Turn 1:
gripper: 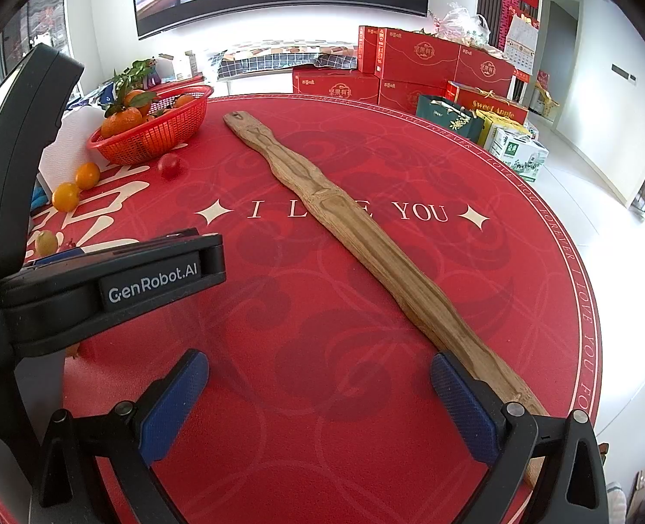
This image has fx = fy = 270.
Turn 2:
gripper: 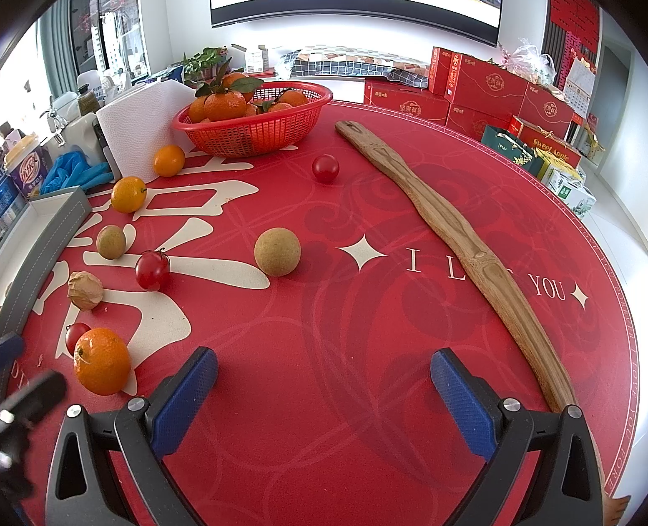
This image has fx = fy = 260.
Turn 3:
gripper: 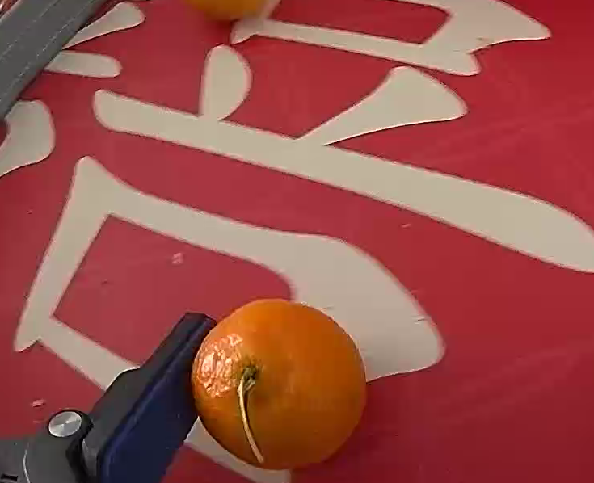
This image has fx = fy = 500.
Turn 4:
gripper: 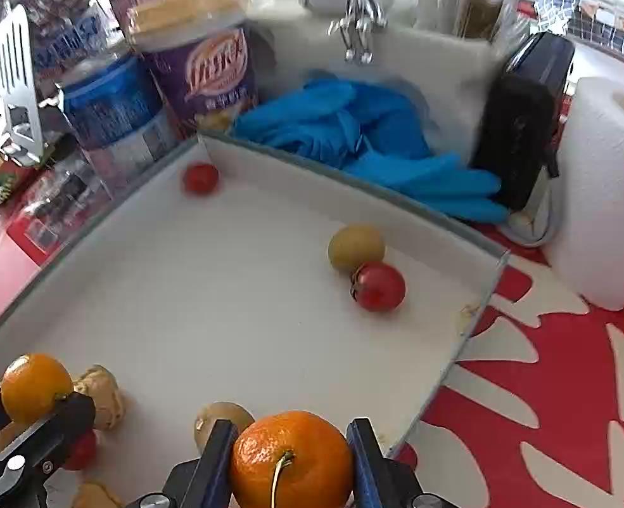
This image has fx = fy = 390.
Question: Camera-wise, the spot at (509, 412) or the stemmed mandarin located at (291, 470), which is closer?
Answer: stemmed mandarin located at (291, 470)

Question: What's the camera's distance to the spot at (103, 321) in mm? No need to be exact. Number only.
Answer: 198

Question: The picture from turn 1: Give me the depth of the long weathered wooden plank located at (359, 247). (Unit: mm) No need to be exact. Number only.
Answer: 144

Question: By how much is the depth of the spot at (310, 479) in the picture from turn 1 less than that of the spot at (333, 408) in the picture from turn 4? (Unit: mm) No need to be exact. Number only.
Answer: 75

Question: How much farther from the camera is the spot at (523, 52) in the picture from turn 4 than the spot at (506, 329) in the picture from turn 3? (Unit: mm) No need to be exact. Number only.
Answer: 85

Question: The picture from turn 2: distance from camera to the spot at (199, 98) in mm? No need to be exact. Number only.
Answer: 214

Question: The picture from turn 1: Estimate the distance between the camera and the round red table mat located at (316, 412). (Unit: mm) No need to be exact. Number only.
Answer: 97

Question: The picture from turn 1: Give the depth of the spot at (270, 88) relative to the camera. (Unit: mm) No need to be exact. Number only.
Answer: 1243

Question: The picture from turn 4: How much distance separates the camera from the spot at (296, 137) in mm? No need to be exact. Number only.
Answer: 225

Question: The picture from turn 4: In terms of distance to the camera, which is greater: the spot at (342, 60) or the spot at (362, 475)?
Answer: spot at (342, 60)

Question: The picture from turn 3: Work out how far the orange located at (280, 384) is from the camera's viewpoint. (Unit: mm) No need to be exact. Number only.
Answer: 89

